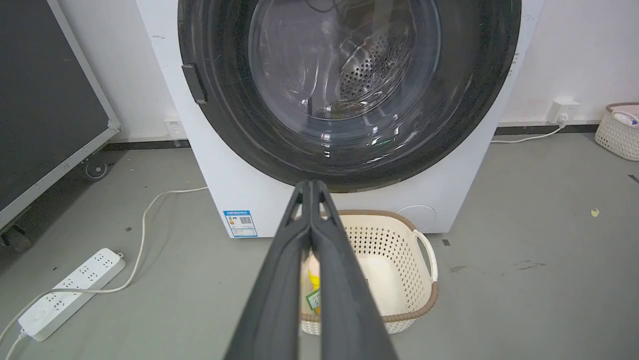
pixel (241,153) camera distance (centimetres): 46
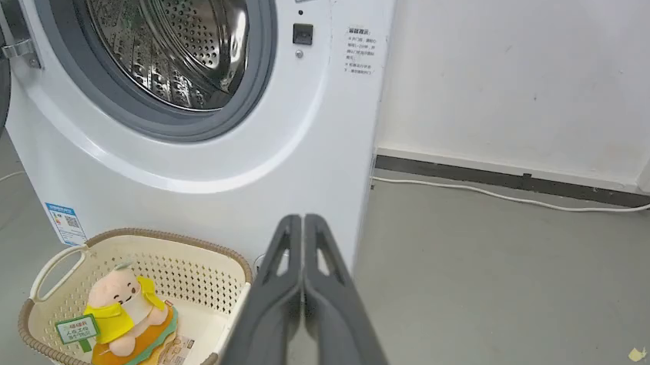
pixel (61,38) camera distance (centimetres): 53
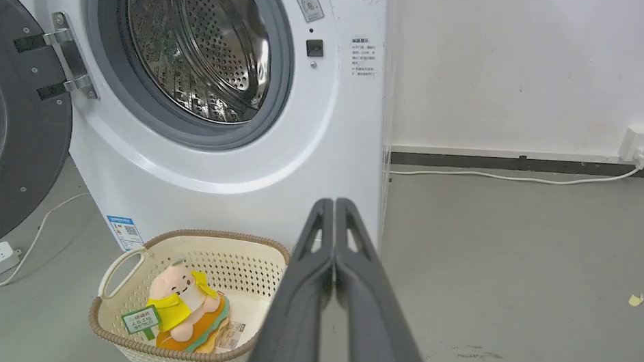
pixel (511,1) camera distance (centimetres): 82
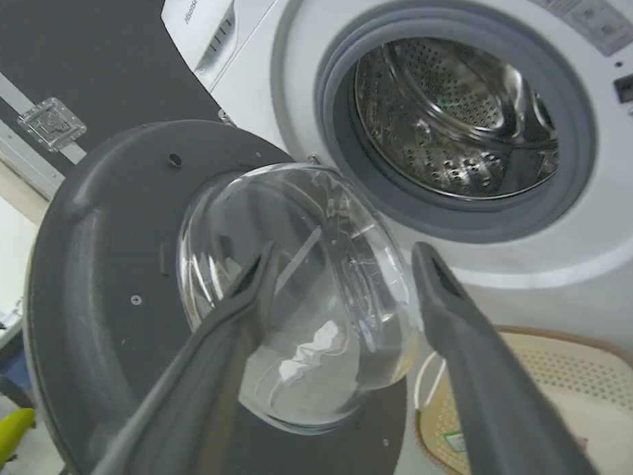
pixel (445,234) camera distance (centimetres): 50
